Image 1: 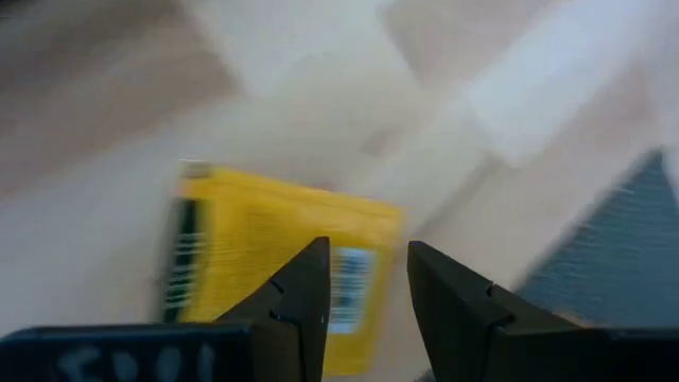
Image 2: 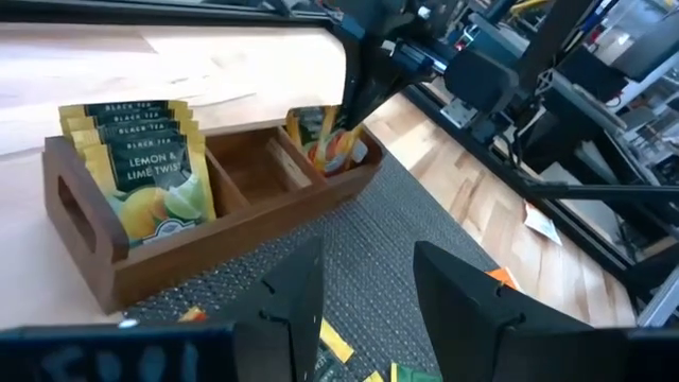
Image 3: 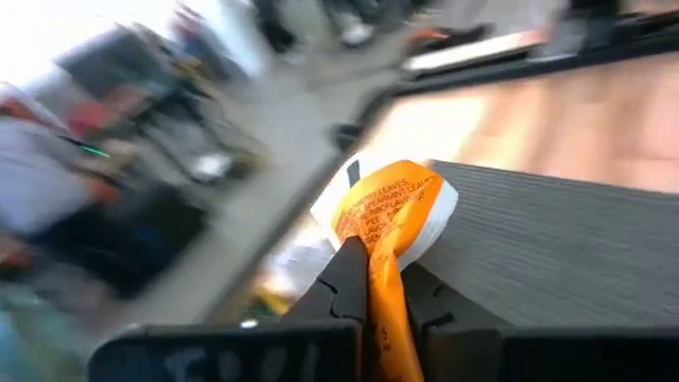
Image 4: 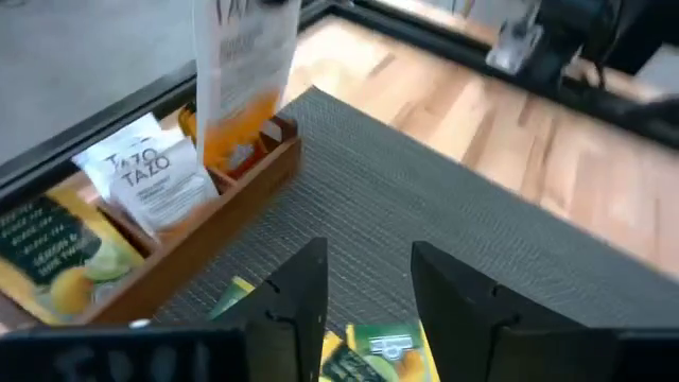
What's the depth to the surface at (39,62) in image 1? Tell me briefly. About 8.9 cm.
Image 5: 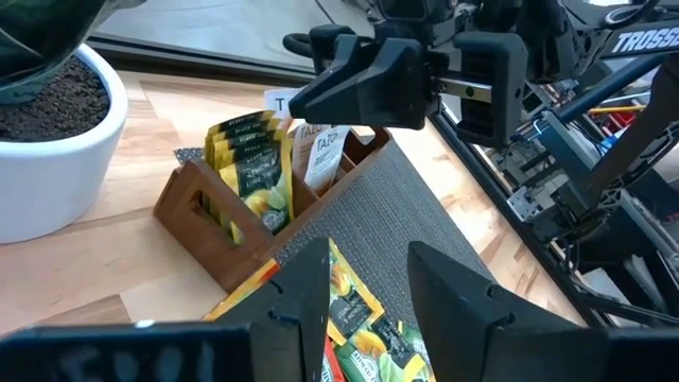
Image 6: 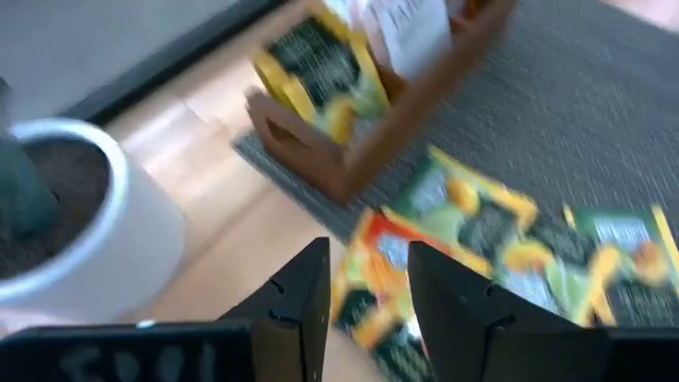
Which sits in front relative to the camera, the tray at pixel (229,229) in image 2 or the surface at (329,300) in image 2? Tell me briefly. That would be the tray at pixel (229,229) in image 2.
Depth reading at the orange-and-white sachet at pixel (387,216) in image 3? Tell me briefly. 10.0 cm or so.
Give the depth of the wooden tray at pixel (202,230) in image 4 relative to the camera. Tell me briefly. Roughly 26.5 cm.
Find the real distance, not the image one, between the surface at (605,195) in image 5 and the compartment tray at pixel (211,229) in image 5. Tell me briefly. Straight line: 61.7 cm.
